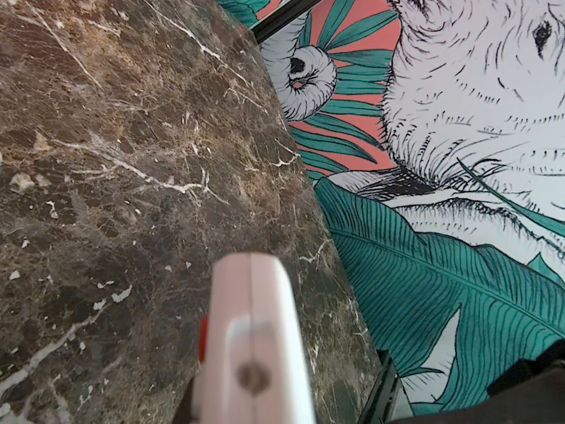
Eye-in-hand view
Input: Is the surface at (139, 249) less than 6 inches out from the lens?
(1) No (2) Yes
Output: 1
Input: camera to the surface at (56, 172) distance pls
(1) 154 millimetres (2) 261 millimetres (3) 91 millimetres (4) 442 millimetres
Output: 2
